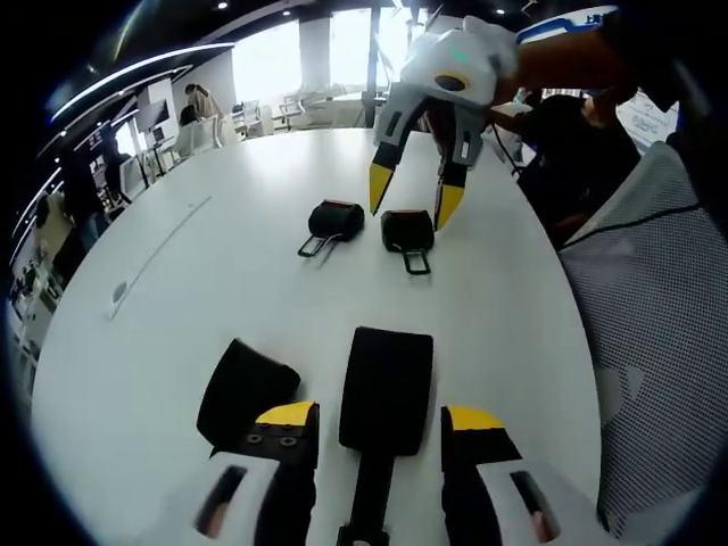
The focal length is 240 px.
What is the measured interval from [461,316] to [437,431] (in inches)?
3.61

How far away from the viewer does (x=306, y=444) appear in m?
0.071

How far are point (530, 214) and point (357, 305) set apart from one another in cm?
29.1

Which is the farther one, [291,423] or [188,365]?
[188,365]

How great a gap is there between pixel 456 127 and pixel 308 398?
0.251 m

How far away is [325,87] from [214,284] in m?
4.074

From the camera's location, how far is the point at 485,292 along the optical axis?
7.85 inches

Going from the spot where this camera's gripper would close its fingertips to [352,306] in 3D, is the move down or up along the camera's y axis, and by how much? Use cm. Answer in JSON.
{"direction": "up", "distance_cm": 4.6}

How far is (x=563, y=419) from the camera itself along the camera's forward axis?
12.3 cm

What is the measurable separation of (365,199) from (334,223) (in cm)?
8.5

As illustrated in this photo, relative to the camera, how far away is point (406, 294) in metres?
0.198

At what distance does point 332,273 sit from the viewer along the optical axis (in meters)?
0.211

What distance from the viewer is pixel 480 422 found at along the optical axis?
3.22 inches

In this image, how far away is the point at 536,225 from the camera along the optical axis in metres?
0.274

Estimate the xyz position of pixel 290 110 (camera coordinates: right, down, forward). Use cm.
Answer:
(-138.5, -287.1, 287.1)

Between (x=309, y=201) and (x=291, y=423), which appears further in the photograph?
(x=309, y=201)

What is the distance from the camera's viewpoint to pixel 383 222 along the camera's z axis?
0.228 metres

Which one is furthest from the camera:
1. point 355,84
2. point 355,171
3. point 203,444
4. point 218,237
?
point 355,84

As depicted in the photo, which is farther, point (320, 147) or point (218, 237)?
point (320, 147)

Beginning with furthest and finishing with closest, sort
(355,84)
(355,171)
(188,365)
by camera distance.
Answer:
(355,84) → (355,171) → (188,365)

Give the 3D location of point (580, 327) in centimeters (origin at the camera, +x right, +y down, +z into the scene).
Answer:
(20.1, 3.6, 17.3)

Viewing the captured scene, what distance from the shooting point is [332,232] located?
0.233 meters

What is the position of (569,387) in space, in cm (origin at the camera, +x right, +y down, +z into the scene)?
(15.7, 7.9, 13.8)

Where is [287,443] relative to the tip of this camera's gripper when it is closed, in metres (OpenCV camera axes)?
(-0.036, -0.004, -0.046)

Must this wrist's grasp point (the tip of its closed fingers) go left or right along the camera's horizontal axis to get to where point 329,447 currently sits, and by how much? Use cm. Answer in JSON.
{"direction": "left", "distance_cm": 3.3}

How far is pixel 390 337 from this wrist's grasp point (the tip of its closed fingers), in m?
0.039

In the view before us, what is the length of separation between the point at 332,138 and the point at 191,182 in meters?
0.369
